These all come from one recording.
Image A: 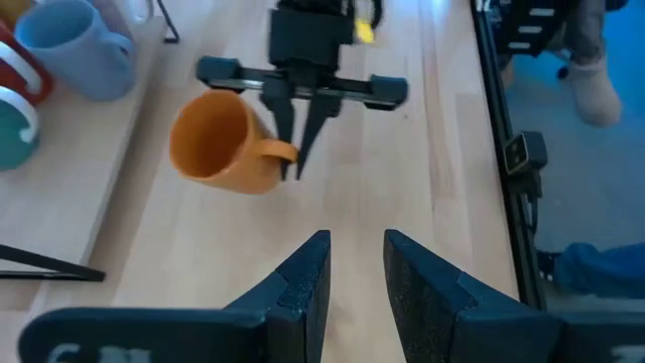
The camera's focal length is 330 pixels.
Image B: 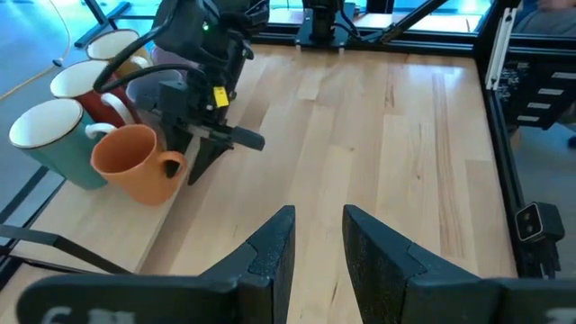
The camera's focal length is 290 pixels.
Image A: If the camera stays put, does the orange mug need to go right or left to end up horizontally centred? right
